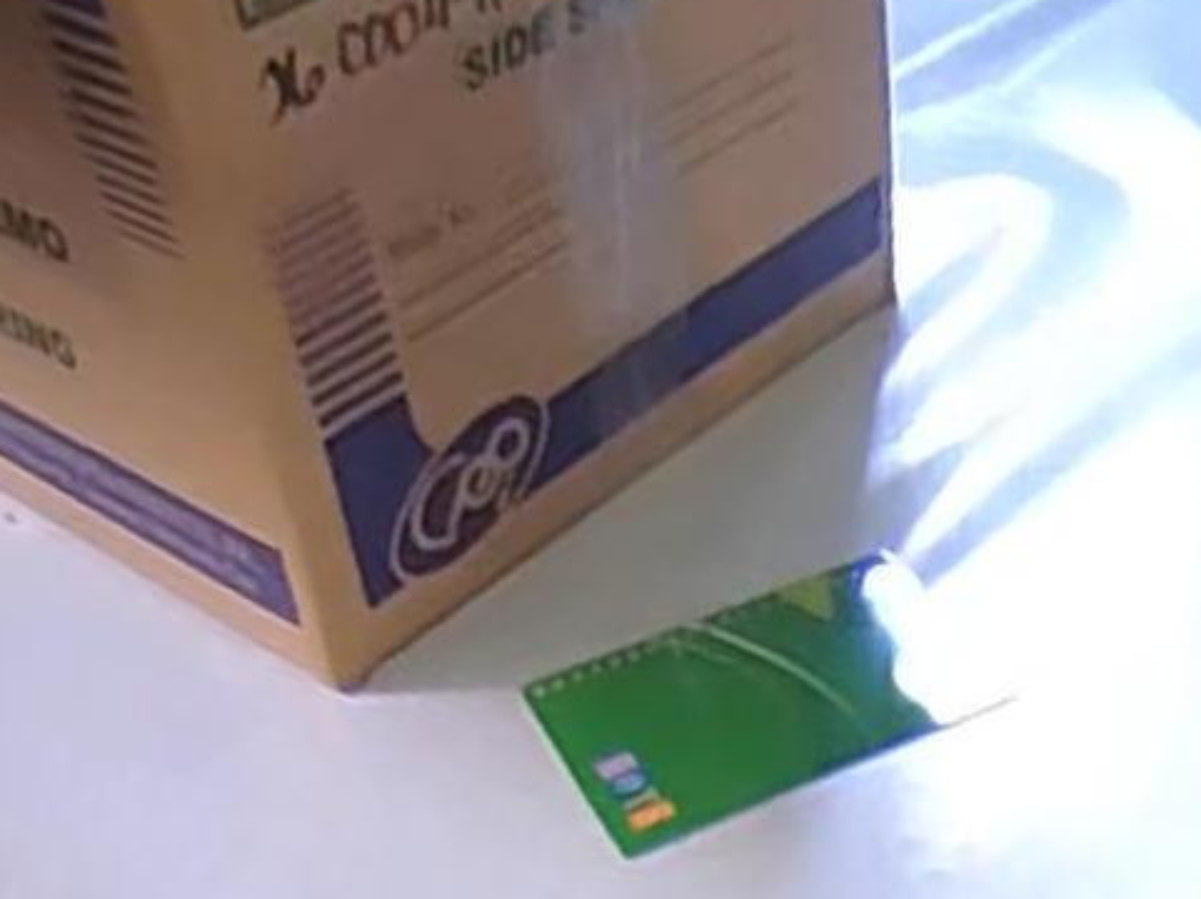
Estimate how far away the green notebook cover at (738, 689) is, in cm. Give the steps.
Edge pixels: (575, 787), (966, 624)
Actual size: about 12.8 cm
Size in the image = sqrt((966 - 575)^2 + (787 - 624)^2) = 424 px
Focal length: about 1940 px
Depth = focal length * actual size / size in the image = 1940 * 12.8 / 424 = 58.6 cm
